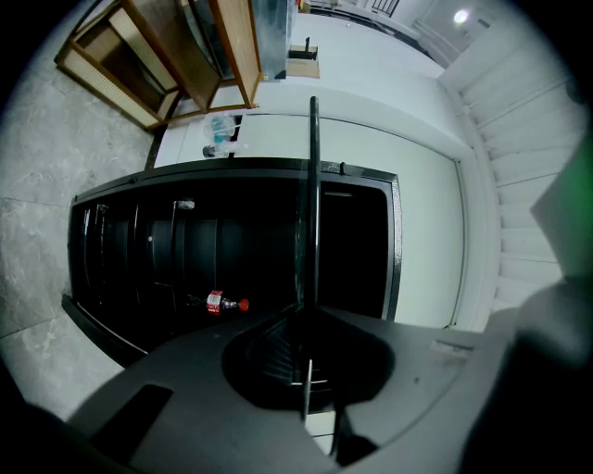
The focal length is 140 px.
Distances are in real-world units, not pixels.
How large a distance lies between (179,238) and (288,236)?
16.86 inches

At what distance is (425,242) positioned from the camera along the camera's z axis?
846 millimetres

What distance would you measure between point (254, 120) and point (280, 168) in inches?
36.73

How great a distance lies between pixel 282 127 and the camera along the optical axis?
2.580ft

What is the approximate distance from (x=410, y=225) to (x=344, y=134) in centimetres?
79.4

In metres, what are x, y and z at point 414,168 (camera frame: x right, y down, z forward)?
(0.928, -0.543, 0.860)

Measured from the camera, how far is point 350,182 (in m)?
0.206

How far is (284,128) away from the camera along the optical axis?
78.7 centimetres

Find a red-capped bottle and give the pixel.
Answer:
[217,303]

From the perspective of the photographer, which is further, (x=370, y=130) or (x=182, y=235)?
(x=370, y=130)

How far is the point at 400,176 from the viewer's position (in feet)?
2.770

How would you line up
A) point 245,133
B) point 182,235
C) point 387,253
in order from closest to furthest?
point 387,253 → point 182,235 → point 245,133

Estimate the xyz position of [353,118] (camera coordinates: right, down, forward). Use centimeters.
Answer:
(40.1, -85.2, 80.2)

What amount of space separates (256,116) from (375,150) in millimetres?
875

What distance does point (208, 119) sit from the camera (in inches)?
21.76

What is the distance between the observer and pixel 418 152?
872mm

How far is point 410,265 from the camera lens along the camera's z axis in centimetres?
82.7

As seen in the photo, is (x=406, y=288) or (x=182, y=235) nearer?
(x=182, y=235)
